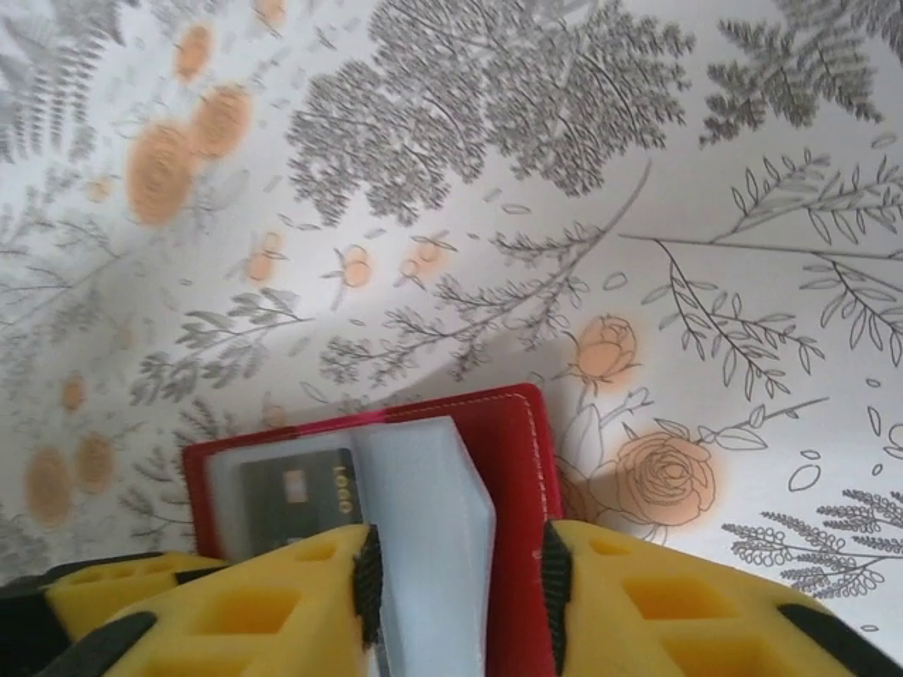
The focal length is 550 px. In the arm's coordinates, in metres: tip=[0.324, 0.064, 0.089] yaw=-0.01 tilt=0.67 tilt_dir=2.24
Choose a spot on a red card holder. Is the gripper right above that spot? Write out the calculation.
Red card holder: at (500, 422)
Going straight down, the gripper lands at: (578, 470)
Offset right in the image: about -0.019 m
Offset up in the image: about 0.015 m
Image right, in the arm's axes = (cos(yaw), sin(yaw)) = (cos(-0.01), sin(-0.01)) = (1.000, -0.010)
Image up, in the arm's axes = (-sin(yaw), cos(yaw)) = (0.010, 1.000)
Move = offset right * image right + offset up * image up = -0.019 * (1.000, -0.010) + 0.015 * (0.010, 1.000) = (-0.019, 0.015) m
Goal = tip + move = (0.324, 0.064) + (-0.019, 0.015) = (0.305, 0.079) m
Distance to move = sqrt((-0.019)^2 + 0.015^2) = 0.024 m
Lined up (within 0.02 m)? 0.024 >= 0.02, so no
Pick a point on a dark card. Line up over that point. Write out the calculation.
Dark card: at (299, 497)
Going straight down, the gripper lands at: (578, 470)
Offset right in the image: about -0.091 m
Offset up in the image: about -0.012 m
Image right, in the arm's axes = (cos(yaw), sin(yaw)) = (cos(-0.01), sin(-0.01)) = (1.000, -0.010)
Image up, in the arm's axes = (-sin(yaw), cos(yaw)) = (0.010, 1.000)
Move = offset right * image right + offset up * image up = -0.091 * (1.000, -0.010) + (-0.012) * (0.010, 1.000) = (-0.091, -0.011) m
Goal = tip + move = (0.324, 0.064) + (-0.091, -0.011) = (0.233, 0.053) m
Distance to move = sqrt((-0.091)^2 + (-0.011)^2) = 0.092 m
Lined up before the move (within 0.02 m)? 0.092 >= 0.02, so no
